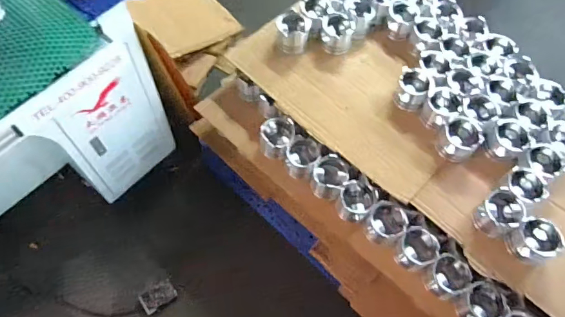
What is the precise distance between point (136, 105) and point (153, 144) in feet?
0.741

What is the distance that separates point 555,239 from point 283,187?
69.1 cm

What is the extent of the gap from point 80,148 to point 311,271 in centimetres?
79.6

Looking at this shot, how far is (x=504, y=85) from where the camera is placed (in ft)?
3.864

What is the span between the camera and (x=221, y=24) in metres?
1.888

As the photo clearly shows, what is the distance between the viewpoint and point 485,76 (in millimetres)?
1192

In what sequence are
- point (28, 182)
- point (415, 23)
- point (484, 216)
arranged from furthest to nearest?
point (28, 182)
point (415, 23)
point (484, 216)

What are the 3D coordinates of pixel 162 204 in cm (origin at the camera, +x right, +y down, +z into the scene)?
(-45.4, 17.4, 160.6)

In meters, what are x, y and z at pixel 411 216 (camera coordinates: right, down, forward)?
(0.325, 0.147, 1.071)

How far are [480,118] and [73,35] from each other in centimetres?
100.1

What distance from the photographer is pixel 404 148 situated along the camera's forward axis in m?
1.145

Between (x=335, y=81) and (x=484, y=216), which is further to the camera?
(x=335, y=81)

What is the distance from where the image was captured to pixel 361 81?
48.10 inches

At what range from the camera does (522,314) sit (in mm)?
985

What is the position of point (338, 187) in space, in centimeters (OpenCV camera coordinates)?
(14.7, 7.5, 111.2)

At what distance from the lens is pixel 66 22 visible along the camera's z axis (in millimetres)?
903

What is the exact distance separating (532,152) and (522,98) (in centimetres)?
16.2

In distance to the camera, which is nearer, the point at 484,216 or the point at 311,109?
the point at 484,216

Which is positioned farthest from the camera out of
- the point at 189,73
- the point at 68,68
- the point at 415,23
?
the point at 189,73

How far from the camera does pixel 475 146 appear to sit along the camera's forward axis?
107.1cm

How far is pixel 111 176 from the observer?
1.313m

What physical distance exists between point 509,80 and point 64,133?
117.7cm
